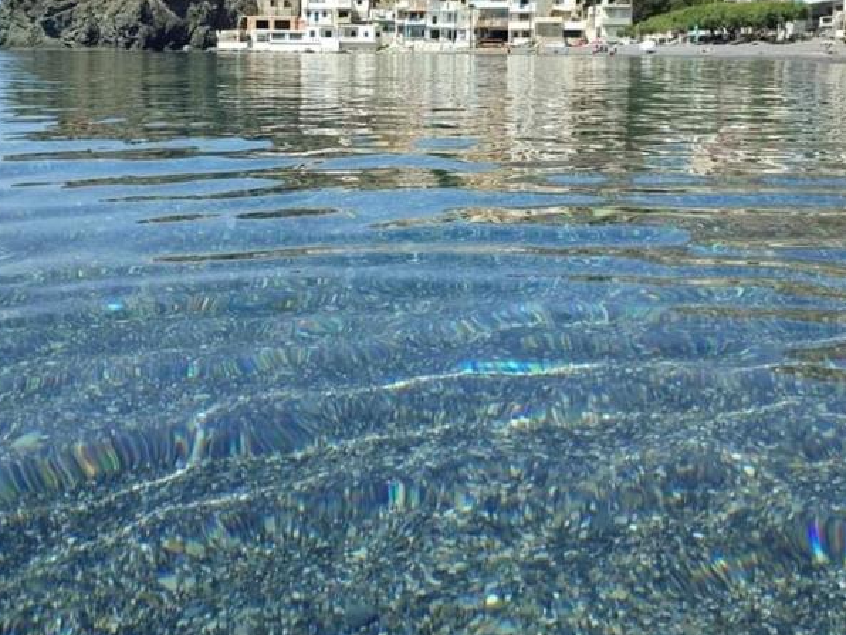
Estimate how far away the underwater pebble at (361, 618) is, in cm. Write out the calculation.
Edge pixels: (338, 614), (379, 614)
Actual span: about 16.0 cm
Span in the image = 379 - 338 = 41 px
Focal length: about 970 px
Distance = focal length * actual span / span in the image = 970 * 16.0 / 41 = 378.5 cm
